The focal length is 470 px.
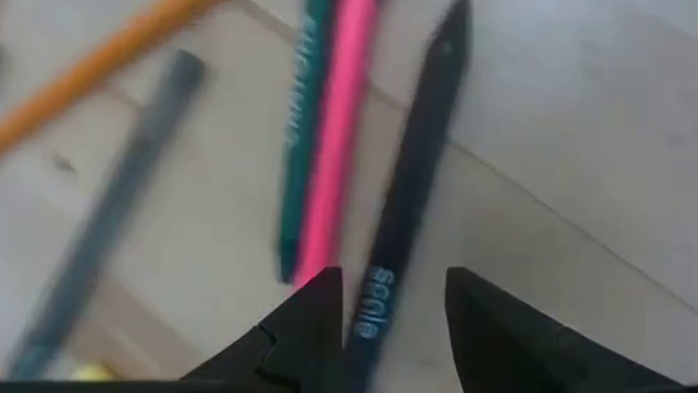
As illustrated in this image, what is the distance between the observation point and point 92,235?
0.495 ft

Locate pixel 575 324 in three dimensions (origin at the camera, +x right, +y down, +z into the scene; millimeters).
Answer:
(53, 30, 107)

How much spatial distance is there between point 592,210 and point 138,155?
0.126 metres

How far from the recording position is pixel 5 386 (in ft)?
0.116

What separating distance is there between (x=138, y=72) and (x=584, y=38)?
0.397 feet

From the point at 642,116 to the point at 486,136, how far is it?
0.107 feet

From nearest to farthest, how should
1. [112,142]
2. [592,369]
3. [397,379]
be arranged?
[592,369] < [397,379] < [112,142]

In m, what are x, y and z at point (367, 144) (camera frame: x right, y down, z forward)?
(0.005, -0.013, 0.119)

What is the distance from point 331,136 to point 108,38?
0.082m

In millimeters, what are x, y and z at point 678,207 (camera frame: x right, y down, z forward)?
(70, 2, 98)

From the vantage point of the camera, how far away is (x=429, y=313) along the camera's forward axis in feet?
0.386

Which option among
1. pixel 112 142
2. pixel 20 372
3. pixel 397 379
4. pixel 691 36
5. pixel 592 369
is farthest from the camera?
pixel 20 372

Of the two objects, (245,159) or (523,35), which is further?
(245,159)

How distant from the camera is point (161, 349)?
0.147 meters

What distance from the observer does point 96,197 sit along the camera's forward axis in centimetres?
15.0

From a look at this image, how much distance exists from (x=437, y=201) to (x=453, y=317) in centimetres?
2.9

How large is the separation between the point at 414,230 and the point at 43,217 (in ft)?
0.422

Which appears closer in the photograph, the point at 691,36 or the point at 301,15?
the point at 691,36

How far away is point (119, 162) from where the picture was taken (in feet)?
0.477

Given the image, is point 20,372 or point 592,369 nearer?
point 592,369

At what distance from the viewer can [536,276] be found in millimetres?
108

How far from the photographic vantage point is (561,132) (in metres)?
0.104

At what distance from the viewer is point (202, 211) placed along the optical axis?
13.7cm
